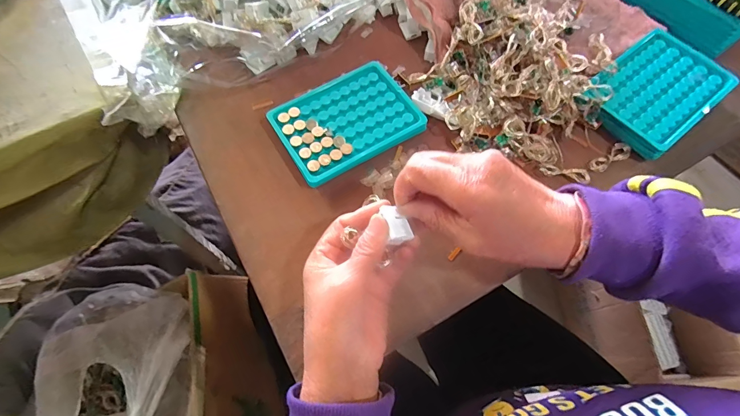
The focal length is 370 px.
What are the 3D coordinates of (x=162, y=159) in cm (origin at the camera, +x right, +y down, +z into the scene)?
(-27.7, -6.5, 49.6)

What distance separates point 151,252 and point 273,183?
0.545 metres

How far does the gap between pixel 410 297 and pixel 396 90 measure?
0.209m

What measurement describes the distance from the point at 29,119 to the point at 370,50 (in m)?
0.347

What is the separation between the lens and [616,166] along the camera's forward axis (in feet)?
1.203

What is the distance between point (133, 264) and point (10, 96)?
0.444 m

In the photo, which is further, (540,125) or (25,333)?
(25,333)

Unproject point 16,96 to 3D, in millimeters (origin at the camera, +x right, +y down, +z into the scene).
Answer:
(-345, -109, 360)

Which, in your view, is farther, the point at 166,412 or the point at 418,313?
the point at 166,412

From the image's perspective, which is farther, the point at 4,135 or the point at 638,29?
the point at 638,29

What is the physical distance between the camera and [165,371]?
402 millimetres

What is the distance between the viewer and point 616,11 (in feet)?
1.459

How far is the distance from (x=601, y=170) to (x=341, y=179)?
249mm

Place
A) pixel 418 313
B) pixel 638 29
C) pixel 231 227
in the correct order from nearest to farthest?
1. pixel 418 313
2. pixel 231 227
3. pixel 638 29

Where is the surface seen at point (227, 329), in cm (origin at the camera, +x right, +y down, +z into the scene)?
(-21.0, 17.9, 54.9)

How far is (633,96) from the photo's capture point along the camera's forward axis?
37.7 cm

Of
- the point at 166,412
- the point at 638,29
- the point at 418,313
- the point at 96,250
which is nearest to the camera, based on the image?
the point at 418,313

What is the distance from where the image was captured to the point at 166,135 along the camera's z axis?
0.491 meters

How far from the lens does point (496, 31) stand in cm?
36.9

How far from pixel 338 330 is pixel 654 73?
40.7cm

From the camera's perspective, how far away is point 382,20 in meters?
0.451

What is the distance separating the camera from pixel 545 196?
0.241 metres

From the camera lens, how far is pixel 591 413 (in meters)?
0.241
